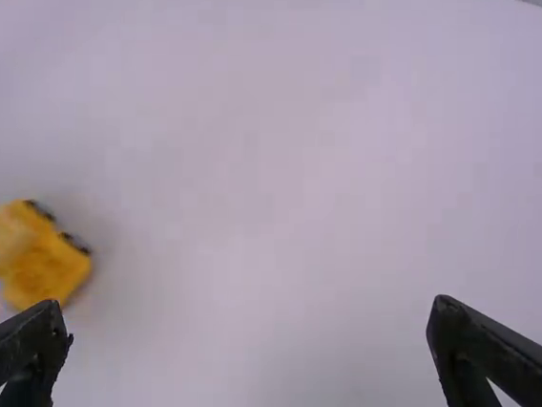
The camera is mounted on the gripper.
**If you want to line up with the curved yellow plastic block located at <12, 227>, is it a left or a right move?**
left

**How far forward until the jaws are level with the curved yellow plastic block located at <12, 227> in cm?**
16.2

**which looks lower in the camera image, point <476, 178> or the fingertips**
the fingertips

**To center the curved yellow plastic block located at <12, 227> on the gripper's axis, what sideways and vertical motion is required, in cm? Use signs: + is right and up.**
[-17.3, -7.8]

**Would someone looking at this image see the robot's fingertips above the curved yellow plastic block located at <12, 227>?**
no

